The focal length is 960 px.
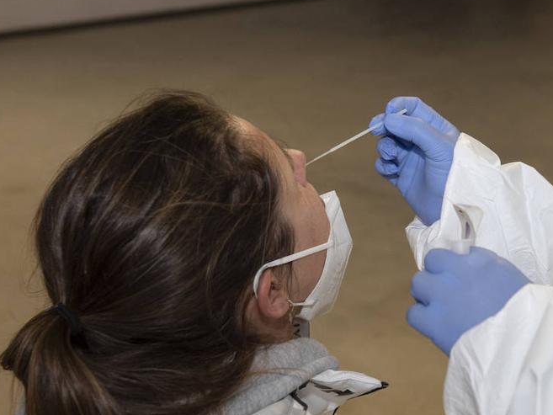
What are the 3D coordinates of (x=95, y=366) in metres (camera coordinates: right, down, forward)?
(-0.18, 0.16, 1.01)

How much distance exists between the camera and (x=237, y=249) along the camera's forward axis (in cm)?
107

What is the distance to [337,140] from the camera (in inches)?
148

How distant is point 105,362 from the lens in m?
1.01

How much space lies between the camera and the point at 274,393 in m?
1.06

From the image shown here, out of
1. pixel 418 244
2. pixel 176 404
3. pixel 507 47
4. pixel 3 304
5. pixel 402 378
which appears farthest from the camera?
pixel 507 47

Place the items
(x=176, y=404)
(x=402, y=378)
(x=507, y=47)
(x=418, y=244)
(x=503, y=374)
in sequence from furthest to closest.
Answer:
(x=507, y=47), (x=402, y=378), (x=418, y=244), (x=176, y=404), (x=503, y=374)

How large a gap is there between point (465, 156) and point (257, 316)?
36cm

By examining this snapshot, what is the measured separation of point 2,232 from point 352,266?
3.69ft

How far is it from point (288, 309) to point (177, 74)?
3676 mm

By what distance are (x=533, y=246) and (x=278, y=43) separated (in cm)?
428

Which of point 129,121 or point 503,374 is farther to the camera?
point 129,121

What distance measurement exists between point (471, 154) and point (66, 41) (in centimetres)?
463

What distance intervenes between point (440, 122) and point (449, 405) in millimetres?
588

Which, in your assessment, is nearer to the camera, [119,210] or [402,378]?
[119,210]

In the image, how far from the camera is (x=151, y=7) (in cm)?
605

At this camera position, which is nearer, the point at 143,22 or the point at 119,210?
the point at 119,210

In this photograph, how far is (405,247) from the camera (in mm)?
2928

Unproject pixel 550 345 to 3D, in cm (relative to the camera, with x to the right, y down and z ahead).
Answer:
(25, 13, 86)

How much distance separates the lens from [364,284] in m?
2.72

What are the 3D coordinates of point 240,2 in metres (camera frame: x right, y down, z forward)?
(-0.24, -1.35, 6.38)

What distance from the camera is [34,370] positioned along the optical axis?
3.19 ft

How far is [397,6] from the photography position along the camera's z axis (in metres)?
6.34
